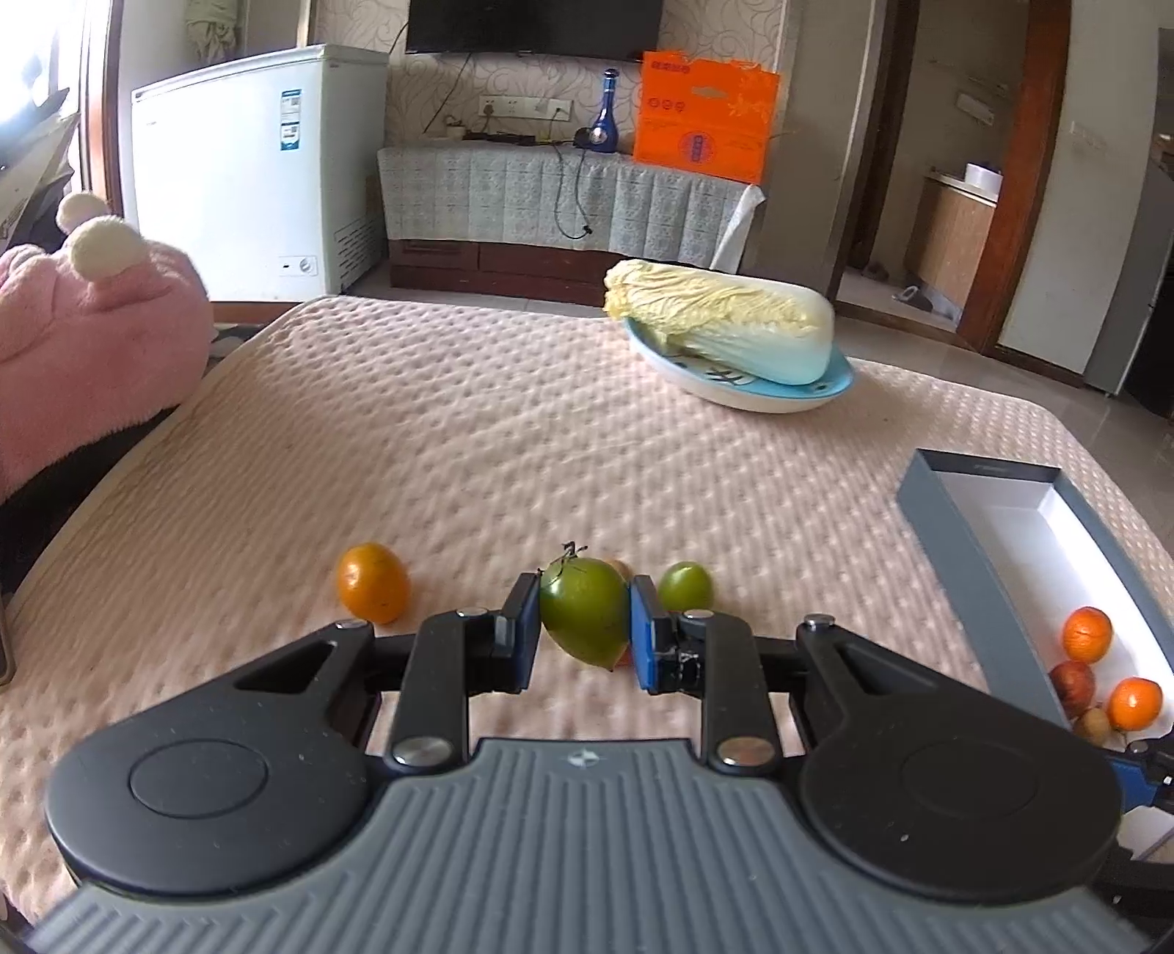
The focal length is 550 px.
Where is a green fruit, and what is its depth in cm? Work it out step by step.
Pixel: (585, 594)
Endpoints: (582, 661), (587, 557)
Apparent span = sqrt((587 - 582)^2 + (661 - 557)^2) = 104 px
Actual span ≈ 2.8 cm
Distance = focal length * actual span / apparent span = 550 * 2.8 / 104 = 14.8 cm
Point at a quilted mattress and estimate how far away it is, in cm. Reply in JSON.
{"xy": [467, 439], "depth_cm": 34.9}
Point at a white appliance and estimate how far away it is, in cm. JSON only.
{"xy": [254, 157], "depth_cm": 128.0}
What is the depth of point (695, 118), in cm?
141.1
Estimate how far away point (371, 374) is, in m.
0.398
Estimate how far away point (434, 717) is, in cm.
6.7
